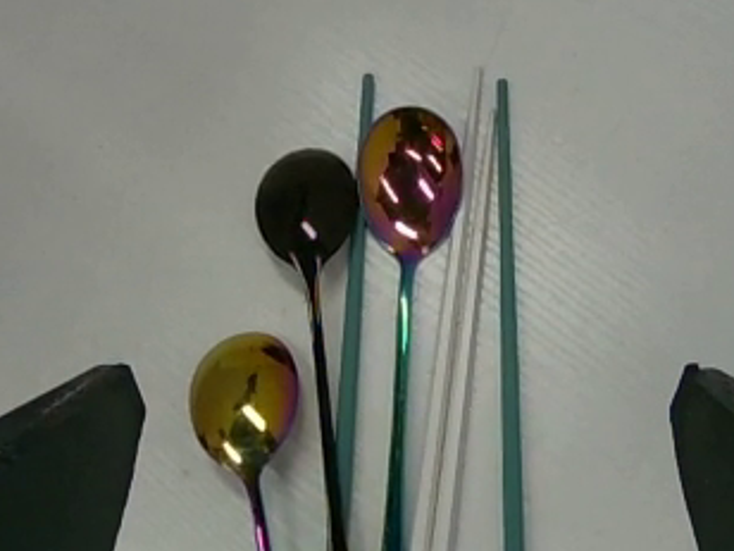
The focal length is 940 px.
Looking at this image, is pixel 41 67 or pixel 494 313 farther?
pixel 41 67

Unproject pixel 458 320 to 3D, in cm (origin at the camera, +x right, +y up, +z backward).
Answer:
(3.3, -1.6, -34.0)

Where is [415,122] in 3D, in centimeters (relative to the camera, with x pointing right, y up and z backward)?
(1.8, 5.5, -33.6)

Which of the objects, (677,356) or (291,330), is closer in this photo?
(677,356)

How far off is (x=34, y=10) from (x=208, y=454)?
0.21 metres

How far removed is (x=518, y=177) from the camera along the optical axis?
353 millimetres

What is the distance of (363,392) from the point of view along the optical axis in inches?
13.27

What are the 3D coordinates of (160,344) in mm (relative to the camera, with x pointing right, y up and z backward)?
(-77, -26, -353)

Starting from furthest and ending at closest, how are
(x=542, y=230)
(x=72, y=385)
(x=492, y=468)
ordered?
(x=542, y=230)
(x=492, y=468)
(x=72, y=385)

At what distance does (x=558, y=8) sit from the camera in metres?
0.37

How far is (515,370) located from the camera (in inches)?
13.03

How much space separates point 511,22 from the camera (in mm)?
372

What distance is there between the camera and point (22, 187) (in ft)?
1.25

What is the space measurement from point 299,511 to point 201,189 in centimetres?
12.9

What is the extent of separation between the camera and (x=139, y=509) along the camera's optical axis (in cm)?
33.6

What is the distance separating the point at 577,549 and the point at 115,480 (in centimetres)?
21.1

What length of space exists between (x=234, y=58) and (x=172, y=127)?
0.125ft

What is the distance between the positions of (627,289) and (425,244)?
75 millimetres

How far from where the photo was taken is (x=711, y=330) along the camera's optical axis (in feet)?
1.07

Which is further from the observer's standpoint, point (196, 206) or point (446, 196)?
point (196, 206)

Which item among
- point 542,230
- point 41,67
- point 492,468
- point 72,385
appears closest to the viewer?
point 72,385

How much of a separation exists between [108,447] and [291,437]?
20.1cm

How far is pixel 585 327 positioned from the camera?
13.12 inches
